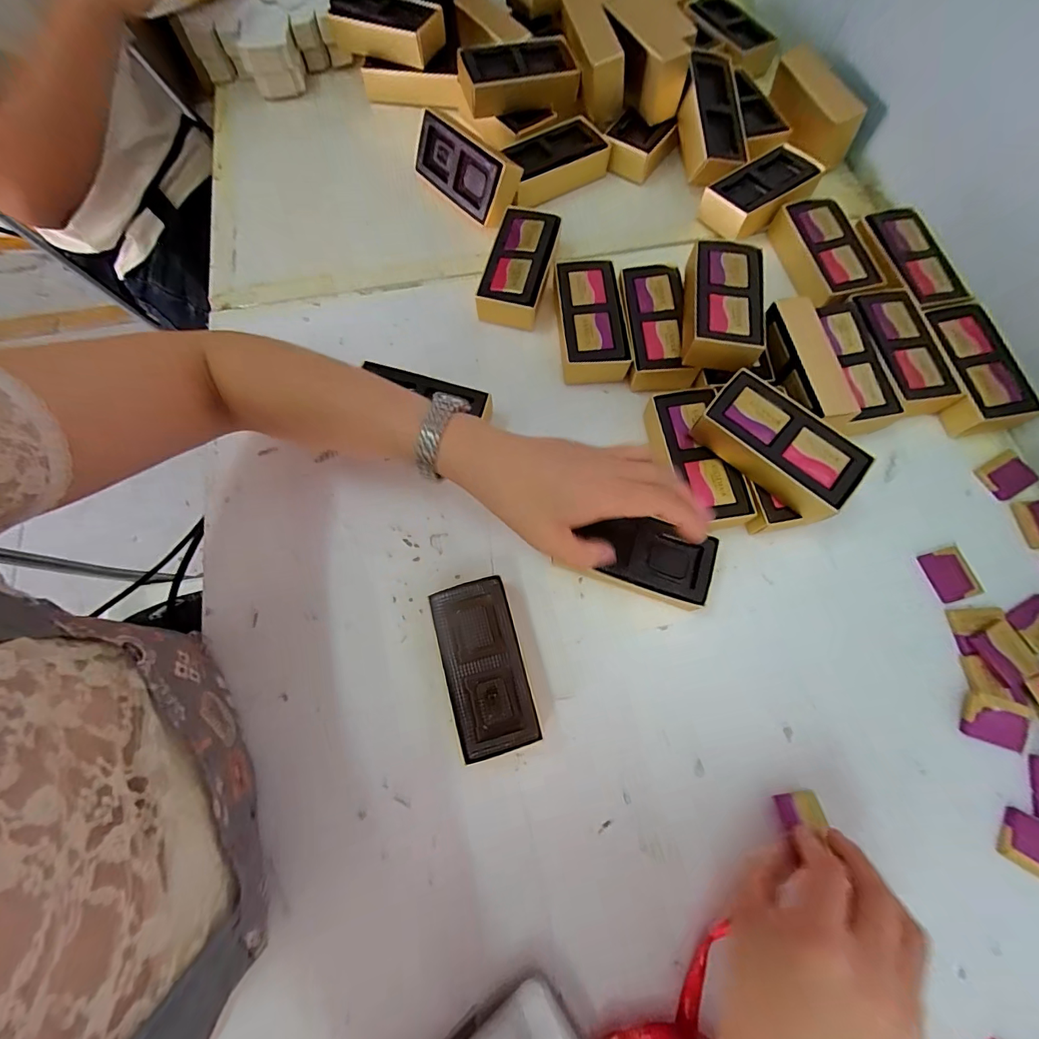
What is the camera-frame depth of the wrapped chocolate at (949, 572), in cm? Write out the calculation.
Opposite edges: (935, 550), (964, 600)
Physical span across the line of sight ~ 4.6 cm
Span in the image = sqrt((964 - 935)**2 + (600 - 550)**2) = 58 px
Focal length ~ 440 px
Depth = focal length * physical span / span in the image = 440 * 4.6 / 58 = 34.9 cm
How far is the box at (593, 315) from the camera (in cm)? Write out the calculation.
Opposite edges: (588, 260), (598, 384)
Physical span across the line of sight ~ 11.3 cm
Span in the image = sqrt((598 - 588)**2 + (384 - 260)**2) = 124 px
Depth = focal length * physical span / span in the image = 440 * 11.3 / 124 = 40.1 cm
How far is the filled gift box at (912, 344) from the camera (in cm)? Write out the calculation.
Opposite edges: (880, 290), (938, 412)
Physical span across the line of sight ~ 12.0 cm
Span in the image = sqrt((938 - 880)**2 + (412 - 290)**2) = 135 px
Depth = focal length * physical span / span in the image = 440 * 12.0 / 135 = 39.1 cm
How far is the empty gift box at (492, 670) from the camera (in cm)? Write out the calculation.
Opposite edges: (463, 583), (505, 753)
Physical span across the line of sight ~ 12.4 cm
Span in the image = sqrt((505 - 463)**2 + (753 - 583)**2) = 175 px
Depth = focal length * physical span / span in the image = 440 * 12.4 / 175 = 31.2 cm
